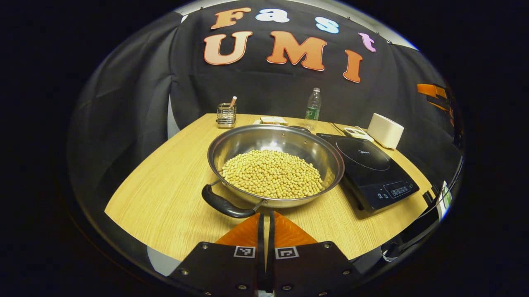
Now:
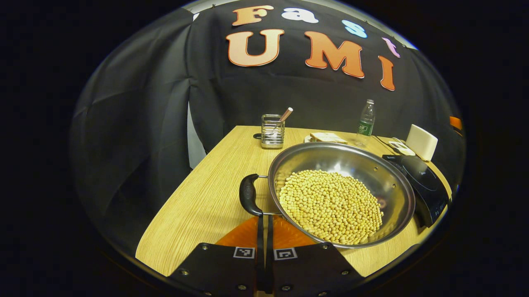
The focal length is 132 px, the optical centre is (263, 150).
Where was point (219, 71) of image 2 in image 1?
[196, 68]
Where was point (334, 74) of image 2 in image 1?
[293, 68]
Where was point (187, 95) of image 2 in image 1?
[169, 90]
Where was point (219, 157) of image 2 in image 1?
[185, 134]
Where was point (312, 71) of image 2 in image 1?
[273, 67]
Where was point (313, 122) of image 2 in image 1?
[270, 110]
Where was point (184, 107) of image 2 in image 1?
[166, 100]
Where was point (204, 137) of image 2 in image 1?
[181, 124]
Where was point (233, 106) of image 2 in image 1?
[206, 98]
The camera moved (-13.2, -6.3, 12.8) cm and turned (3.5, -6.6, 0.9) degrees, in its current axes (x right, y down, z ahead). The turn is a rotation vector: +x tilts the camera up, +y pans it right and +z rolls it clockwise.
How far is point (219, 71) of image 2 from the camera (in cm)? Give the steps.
In image 1: (196, 68)
Lens distortion: too large to triangulate
Estimated depth ~ 58.8 cm
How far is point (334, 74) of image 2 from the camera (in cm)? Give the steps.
In image 1: (293, 68)
Lens distortion: too large to triangulate
Estimated depth ~ 51.7 cm
